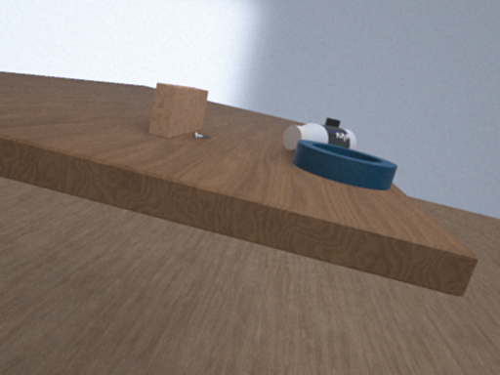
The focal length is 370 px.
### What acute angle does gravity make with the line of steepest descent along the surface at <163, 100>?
Roughly 0°

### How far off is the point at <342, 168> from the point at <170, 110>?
Roughly 176 mm

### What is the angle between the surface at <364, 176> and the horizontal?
Roughly 90°

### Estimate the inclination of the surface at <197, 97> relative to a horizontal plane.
Roughly 90°

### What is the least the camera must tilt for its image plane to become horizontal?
Roughly 76°

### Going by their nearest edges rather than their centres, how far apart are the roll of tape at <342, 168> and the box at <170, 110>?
Roughly 127 mm

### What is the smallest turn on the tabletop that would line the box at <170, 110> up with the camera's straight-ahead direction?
Roughly 5°

